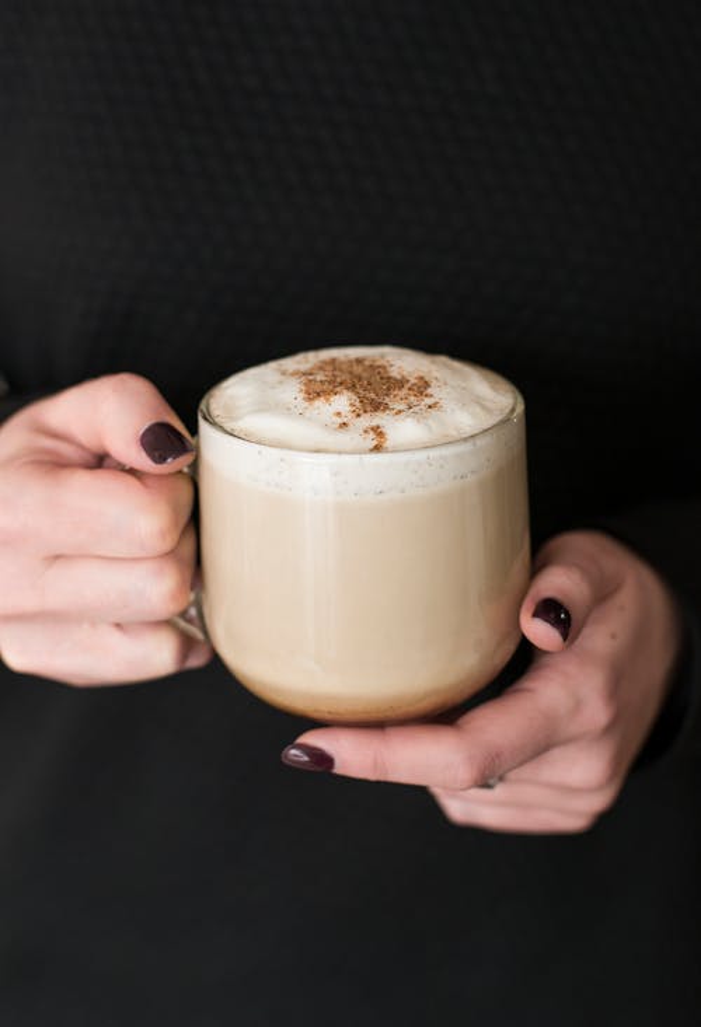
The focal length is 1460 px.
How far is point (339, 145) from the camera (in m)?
0.49
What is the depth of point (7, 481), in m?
0.42
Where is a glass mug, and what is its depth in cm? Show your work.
Pixel: (365, 569)
Edge pixels: (202, 572), (527, 566)
Size in the image = sqrt((527 - 202)**2 + (572 - 566)**2) = 325 px
Real size ~ 9.0 cm
Distance = focal length * real size / size in the image = 1460 * 9.0 / 325 = 40.4 cm
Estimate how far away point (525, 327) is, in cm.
51.7
